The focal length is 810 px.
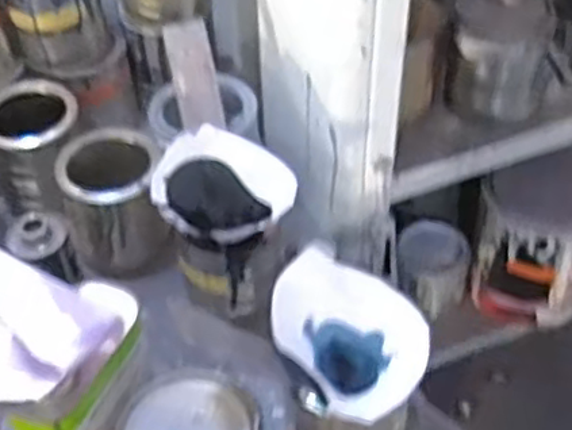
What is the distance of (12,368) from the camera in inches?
20.38

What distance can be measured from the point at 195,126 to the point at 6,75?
0.900 ft

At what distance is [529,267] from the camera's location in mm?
1032

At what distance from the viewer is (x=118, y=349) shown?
555mm

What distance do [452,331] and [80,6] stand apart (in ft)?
2.105

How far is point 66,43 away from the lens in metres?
0.872

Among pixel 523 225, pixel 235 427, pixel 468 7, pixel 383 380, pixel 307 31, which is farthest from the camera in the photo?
pixel 523 225

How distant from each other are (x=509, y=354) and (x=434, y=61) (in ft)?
3.150

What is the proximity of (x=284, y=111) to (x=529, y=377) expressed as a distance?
1.011 meters

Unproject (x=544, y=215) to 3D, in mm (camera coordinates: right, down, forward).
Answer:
(315, 1, 998)

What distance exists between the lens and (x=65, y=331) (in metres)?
0.503

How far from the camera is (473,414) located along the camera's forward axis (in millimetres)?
1595

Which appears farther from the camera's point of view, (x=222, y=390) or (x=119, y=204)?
(x=119, y=204)

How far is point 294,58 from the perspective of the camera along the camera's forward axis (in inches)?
30.36

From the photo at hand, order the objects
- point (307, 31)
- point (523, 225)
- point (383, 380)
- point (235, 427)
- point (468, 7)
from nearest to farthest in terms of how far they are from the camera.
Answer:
1. point (235, 427)
2. point (383, 380)
3. point (307, 31)
4. point (468, 7)
5. point (523, 225)

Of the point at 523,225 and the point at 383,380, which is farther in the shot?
the point at 523,225

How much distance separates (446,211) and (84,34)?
1.879 feet

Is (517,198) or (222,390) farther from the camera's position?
(517,198)

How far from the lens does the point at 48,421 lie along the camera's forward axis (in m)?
0.515

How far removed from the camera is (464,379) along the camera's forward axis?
1.627m

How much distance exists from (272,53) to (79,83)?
221mm

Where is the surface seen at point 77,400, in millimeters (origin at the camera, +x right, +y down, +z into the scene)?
(-136, 121, 528)

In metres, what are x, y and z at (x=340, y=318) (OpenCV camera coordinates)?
(0.042, 0.081, 0.641)
